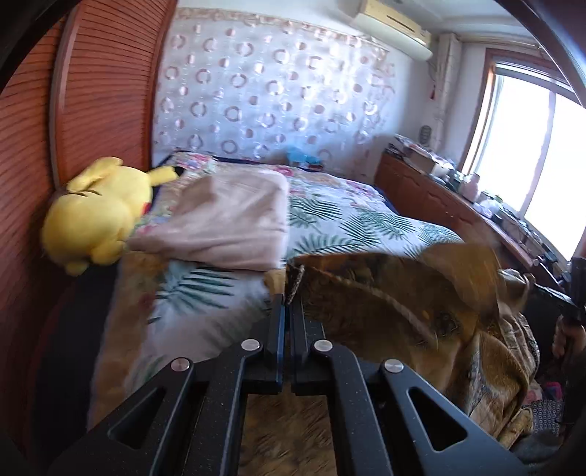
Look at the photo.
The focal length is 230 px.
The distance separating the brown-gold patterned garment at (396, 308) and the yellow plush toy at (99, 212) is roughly 551 mm.
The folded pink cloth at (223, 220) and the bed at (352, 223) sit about 227 mm from each other.
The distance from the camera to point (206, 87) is 1512 mm.
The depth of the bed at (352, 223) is 393 mm.
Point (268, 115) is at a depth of 1783 mm.
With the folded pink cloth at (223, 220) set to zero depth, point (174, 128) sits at 1398 mm.
